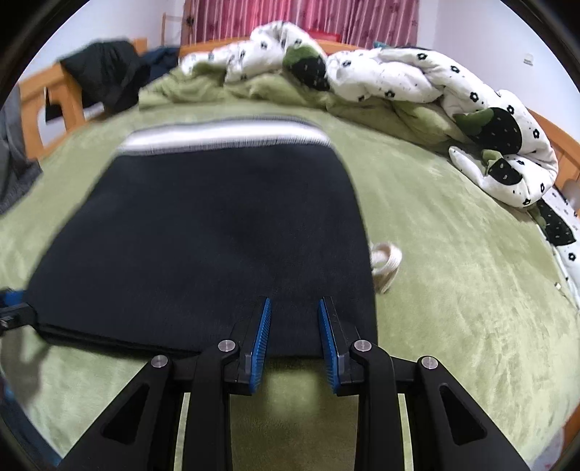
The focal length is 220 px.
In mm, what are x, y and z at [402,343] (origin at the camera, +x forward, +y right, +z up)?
(144, 82, -73)

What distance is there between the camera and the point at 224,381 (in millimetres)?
61

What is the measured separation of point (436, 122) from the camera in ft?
1.357

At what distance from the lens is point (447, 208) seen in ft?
0.932

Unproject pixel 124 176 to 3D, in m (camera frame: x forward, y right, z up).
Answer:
(0.189, -0.191, 0.080)

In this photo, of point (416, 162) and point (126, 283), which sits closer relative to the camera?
point (126, 283)

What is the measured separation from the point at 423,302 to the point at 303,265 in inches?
4.63

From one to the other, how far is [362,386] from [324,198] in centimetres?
13.7

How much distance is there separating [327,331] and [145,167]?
243 millimetres

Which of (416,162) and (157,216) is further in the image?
(416,162)

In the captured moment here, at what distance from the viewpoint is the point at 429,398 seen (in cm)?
4.7

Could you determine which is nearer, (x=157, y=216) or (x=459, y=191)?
(x=157, y=216)

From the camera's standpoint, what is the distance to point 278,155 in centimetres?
19.3

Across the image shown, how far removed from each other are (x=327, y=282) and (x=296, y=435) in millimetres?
101

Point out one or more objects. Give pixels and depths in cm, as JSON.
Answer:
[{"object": "rumpled flower-print quilt", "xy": [417, 80], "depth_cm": 36.7}]

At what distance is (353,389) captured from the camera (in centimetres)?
6.5

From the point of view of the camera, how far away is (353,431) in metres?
0.100

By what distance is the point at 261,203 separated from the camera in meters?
0.168
